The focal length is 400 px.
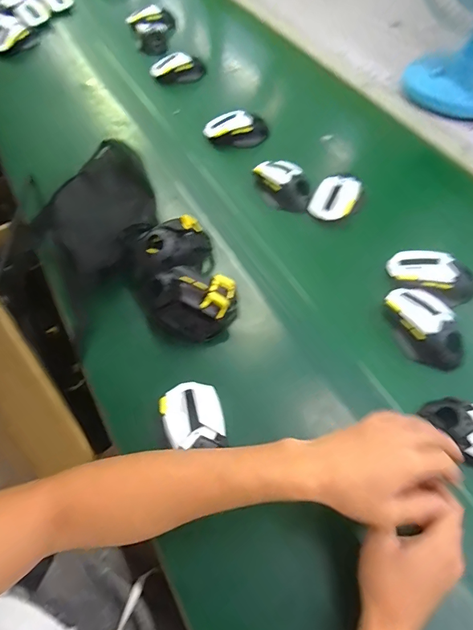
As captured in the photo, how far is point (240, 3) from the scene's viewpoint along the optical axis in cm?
119.6

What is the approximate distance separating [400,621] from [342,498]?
0.103 m

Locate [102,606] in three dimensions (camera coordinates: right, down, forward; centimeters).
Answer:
(-15.7, 34.1, 47.0)

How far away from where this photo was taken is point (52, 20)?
970 millimetres

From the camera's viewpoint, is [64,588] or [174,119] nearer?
[64,588]

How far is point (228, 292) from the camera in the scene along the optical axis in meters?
0.546

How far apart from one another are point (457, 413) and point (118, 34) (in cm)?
109.5

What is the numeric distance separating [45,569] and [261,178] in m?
0.614

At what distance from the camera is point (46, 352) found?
2.549 ft

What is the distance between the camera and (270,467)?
33.4 centimetres

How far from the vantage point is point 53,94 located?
0.862m

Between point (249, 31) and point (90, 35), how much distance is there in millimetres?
533

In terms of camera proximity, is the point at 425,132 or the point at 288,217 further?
the point at 425,132

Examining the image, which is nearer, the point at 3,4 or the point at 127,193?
the point at 127,193

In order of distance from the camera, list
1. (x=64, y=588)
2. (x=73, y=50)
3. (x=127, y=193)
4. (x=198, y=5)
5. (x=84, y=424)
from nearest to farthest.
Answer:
1. (x=64, y=588)
2. (x=127, y=193)
3. (x=84, y=424)
4. (x=73, y=50)
5. (x=198, y=5)

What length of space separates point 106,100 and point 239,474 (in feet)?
2.581

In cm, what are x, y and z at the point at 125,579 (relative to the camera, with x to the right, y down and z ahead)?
(-13.7, 32.6, 49.6)

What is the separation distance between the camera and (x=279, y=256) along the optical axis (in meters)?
0.673

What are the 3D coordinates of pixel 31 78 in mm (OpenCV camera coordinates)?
(-454, -522, 887)

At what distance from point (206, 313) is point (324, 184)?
0.305 m

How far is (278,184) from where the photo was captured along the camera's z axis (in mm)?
650

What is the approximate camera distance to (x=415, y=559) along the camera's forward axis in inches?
12.95

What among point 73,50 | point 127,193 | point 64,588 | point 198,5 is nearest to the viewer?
point 64,588
